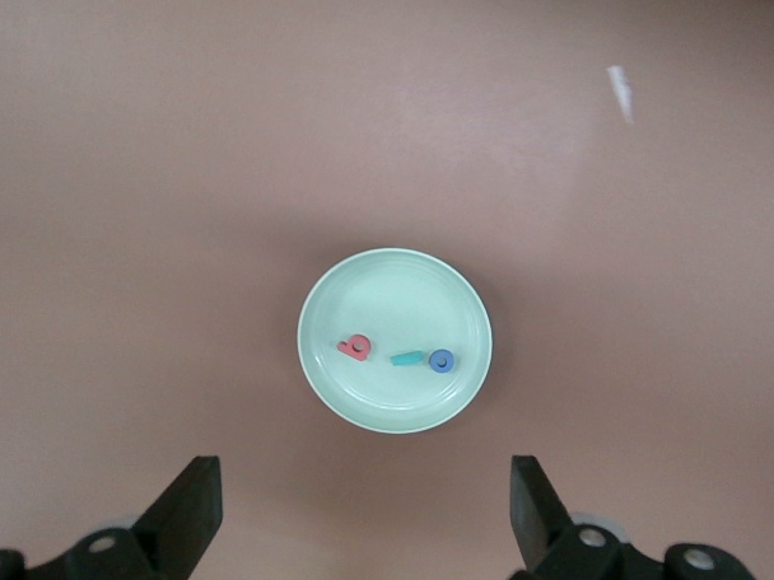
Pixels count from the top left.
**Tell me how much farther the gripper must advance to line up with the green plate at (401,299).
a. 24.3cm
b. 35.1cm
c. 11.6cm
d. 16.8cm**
b

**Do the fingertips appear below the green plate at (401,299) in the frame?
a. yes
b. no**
a

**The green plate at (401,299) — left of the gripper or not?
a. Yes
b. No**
b

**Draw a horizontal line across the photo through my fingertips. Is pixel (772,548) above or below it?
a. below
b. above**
a

